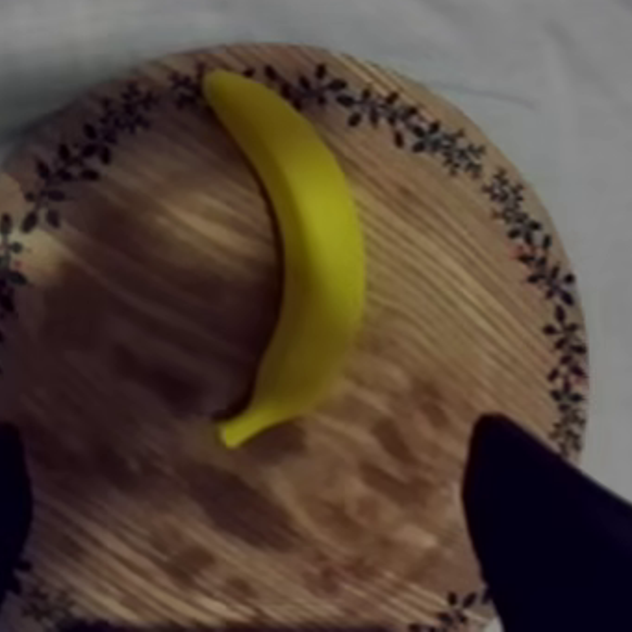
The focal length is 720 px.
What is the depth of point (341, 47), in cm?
31.5
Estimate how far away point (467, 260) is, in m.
0.32
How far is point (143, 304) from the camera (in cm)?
28.8
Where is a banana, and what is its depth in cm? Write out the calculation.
Pixel: (310, 251)
Edge pixels: (281, 96), (295, 418)
Size in the image = √((295 - 281)² + (418 - 96)²) = 322 px
Actual size ≈ 12.8 cm
Distance from the camera = focal length · actual size / size in the image = 720 · 12.8 / 322 = 28.6 cm
